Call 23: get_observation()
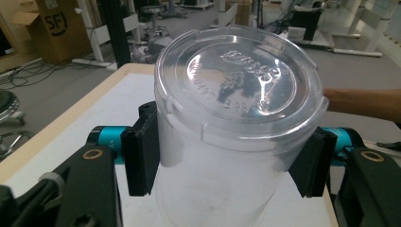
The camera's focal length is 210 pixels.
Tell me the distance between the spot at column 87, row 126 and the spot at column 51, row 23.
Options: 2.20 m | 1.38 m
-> 2.20 m
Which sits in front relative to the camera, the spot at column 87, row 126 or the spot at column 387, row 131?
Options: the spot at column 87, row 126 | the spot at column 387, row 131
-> the spot at column 87, row 126
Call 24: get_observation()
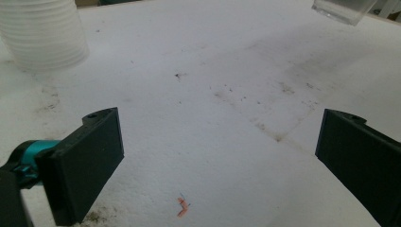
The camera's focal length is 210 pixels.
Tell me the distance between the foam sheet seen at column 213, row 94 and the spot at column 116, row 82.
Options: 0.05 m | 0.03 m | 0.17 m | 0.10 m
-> 0.10 m
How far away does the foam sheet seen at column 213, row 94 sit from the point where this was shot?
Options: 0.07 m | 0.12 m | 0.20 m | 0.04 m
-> 0.20 m
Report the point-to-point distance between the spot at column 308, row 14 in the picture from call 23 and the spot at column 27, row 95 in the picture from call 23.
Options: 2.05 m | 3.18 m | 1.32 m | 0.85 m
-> 3.18 m
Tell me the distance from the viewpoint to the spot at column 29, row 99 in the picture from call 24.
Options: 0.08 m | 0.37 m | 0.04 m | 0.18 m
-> 0.18 m
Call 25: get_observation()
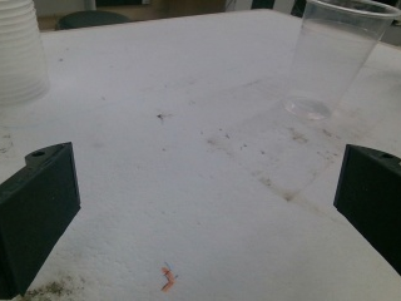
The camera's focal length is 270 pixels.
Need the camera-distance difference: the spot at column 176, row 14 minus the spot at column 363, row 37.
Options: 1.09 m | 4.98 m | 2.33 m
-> 2.33 m
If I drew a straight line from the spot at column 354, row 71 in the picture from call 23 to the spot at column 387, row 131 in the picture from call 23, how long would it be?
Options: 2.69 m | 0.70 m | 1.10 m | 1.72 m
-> 1.10 m
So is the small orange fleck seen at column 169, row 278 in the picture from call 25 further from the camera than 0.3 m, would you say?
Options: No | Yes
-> No
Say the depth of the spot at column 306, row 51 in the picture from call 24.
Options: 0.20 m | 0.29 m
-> 0.29 m
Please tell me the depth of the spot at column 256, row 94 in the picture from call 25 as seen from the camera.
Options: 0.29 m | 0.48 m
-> 0.29 m
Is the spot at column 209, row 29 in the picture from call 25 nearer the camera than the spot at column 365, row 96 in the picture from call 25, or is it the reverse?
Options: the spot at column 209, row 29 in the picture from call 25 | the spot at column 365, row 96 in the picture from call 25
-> the spot at column 365, row 96 in the picture from call 25
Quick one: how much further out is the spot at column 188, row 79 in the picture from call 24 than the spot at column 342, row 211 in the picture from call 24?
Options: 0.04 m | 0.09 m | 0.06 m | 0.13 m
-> 0.09 m
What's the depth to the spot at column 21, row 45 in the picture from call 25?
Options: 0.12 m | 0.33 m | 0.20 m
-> 0.20 m
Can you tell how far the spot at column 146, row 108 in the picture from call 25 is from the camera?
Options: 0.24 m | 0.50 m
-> 0.24 m
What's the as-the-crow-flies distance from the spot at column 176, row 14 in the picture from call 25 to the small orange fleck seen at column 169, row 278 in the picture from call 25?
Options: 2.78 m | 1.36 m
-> 2.78 m
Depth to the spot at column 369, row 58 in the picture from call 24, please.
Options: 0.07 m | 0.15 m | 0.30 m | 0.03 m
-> 0.30 m
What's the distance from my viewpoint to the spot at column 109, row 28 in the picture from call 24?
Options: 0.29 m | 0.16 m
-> 0.29 m
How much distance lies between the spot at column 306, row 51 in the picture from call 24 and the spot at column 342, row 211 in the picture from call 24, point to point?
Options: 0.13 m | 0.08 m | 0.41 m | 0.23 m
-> 0.23 m
